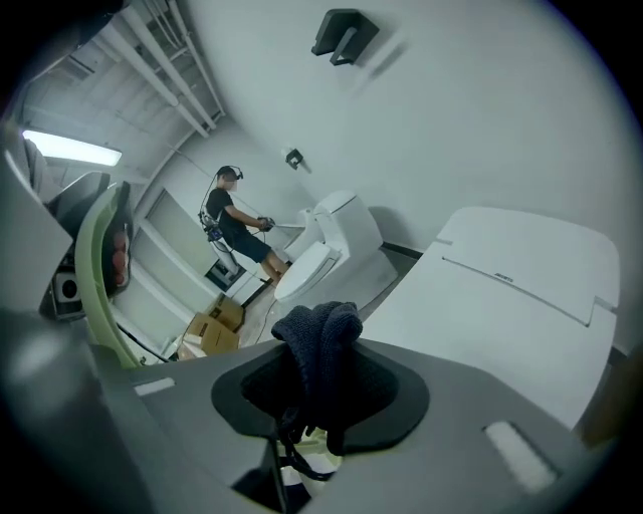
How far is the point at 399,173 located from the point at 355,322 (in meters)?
0.691

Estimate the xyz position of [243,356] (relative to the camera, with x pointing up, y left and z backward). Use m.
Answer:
(-0.051, 0.042, -0.068)

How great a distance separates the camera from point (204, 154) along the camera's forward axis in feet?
5.747

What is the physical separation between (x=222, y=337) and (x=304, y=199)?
2.303 metres

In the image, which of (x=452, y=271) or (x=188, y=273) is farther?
(x=188, y=273)

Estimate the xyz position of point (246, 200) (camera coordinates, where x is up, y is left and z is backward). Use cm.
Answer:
(99.9, 121.1, -219.8)

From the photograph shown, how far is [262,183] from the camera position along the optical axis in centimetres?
218.6

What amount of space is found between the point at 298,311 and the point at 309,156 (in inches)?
51.38

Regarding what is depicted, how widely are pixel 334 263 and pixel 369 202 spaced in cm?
50.2

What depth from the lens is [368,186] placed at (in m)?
0.816

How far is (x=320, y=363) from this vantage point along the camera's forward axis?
0.268 feet

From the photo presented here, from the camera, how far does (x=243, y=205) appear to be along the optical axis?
2.196 meters

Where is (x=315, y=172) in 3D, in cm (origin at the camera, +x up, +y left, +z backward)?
(79.7, 5.1, -122.3)

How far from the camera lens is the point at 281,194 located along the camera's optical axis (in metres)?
2.303

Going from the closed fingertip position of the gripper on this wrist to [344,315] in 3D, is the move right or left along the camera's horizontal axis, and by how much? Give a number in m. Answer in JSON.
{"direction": "right", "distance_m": 0.021}

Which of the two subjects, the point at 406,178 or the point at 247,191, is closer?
the point at 406,178

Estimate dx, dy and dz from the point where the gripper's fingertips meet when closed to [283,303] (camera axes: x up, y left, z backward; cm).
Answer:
(-18.5, 20.9, -72.8)

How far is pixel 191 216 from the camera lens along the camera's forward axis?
2.035m

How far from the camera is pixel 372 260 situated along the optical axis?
2.883 ft

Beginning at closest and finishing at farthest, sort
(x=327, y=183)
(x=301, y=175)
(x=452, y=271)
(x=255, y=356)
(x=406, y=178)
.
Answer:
(x=255, y=356) → (x=452, y=271) → (x=406, y=178) → (x=327, y=183) → (x=301, y=175)

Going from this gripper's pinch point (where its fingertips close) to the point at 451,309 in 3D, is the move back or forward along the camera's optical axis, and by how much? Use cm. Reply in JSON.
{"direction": "forward", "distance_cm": 9.9}

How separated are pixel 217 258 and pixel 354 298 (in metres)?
2.644

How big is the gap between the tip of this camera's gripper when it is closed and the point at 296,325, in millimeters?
20

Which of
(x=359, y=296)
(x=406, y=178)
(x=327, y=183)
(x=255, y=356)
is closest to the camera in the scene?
(x=255, y=356)

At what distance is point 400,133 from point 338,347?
63.6cm

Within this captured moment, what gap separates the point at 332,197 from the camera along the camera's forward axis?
77.0cm

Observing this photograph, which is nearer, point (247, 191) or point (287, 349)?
point (287, 349)
